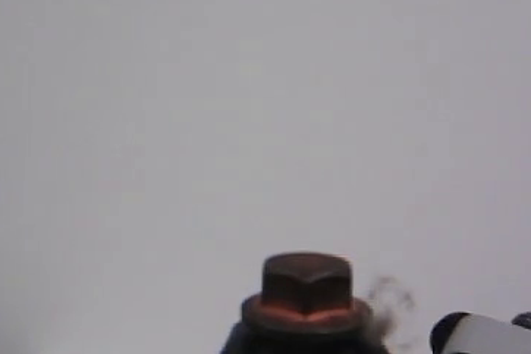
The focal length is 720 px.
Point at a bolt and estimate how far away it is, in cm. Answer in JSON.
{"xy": [305, 293], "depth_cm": 10.5}
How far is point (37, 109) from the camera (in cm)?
79.9
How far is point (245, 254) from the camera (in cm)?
73.7
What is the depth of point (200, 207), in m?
0.747
